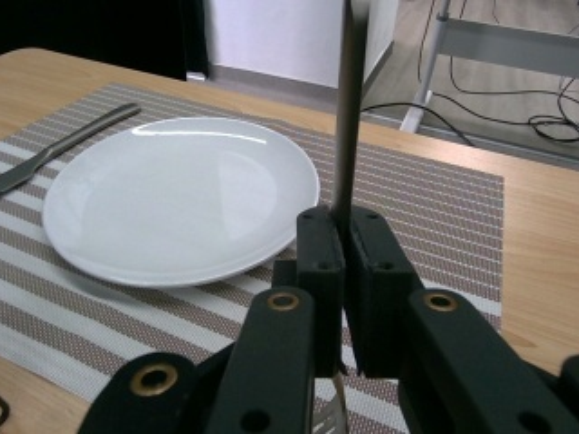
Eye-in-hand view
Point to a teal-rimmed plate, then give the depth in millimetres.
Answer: I can't find the teal-rimmed plate in this picture.
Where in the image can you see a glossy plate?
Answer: (181, 194)
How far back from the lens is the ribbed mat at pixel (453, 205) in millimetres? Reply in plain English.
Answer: The ribbed mat at pixel (453, 205) sits 318mm from the camera.
